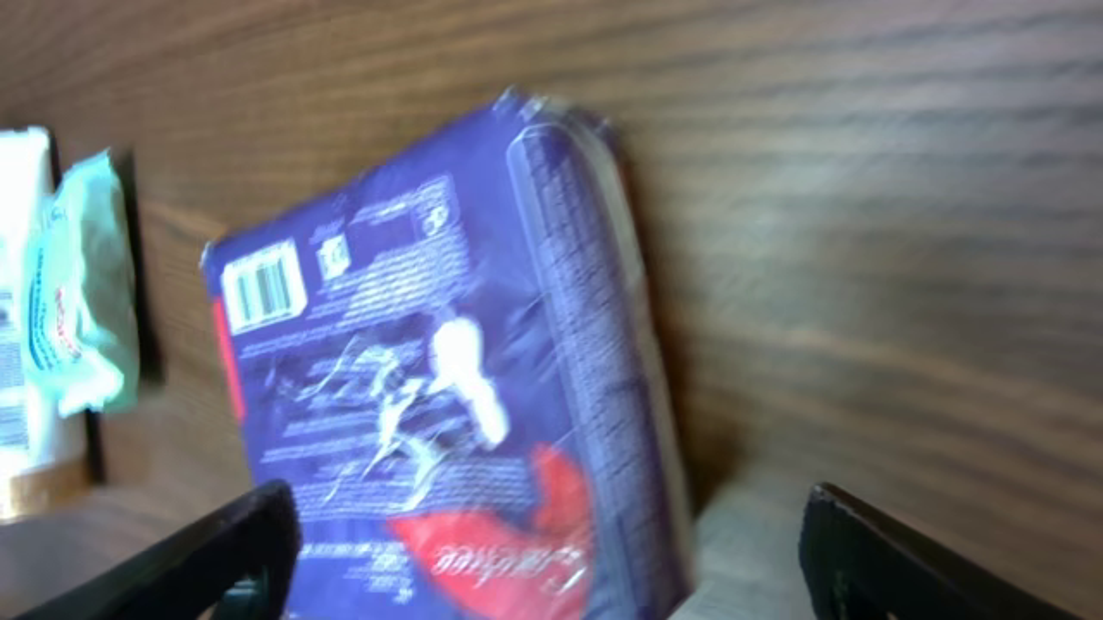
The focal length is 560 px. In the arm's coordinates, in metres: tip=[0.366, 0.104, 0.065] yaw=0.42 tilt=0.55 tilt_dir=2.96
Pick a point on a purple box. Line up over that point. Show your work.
Purple box: at (435, 319)
Spot straight below the gripper: (598, 462)
Gap right in the image ≈ -0.039 m
Gap up in the image ≈ 0.028 m
Image right, in the arm's axes = (cos(yaw), sin(yaw)) = (cos(0.42), sin(0.42)) = (0.913, 0.408)
Image up, in the arm's axes = (-sin(yaw), cos(yaw)) = (-0.408, 0.913)
Move = gap right * image right + gap up * image up = -0.039 * (0.913, 0.408) + 0.028 * (-0.408, 0.913) = (-0.047, 0.010) m
Goal = tip + move = (0.366, 0.104) + (-0.047, 0.010) = (0.319, 0.114) m
Length of the move = sqrt((-0.047)^2 + 0.010^2) = 0.048 m
Lined up before moving (within 0.02 m)? 0.048 >= 0.02, so no
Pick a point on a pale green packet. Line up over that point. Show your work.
Pale green packet: at (78, 269)
Spot straight below the gripper: (598, 462)
Gap right in the image ≈ -0.272 m
Gap up in the image ≈ 0.031 m
Image right, in the arm's axes = (cos(yaw), sin(yaw)) = (cos(0.42), sin(0.42)) = (0.913, 0.408)
Image up, in the arm's axes = (-sin(yaw), cos(yaw)) = (-0.408, 0.913)
Move = gap right * image right + gap up * image up = -0.272 * (0.913, 0.408) + 0.031 * (-0.408, 0.913) = (-0.261, -0.083) m
Goal = tip + move = (0.366, 0.104) + (-0.261, -0.083) = (0.105, 0.021) m
Length of the move = sqrt((-0.261)^2 + (-0.083)^2) = 0.274 m
Lined up before moving (within 0.02 m)? 0.274 >= 0.02, so no
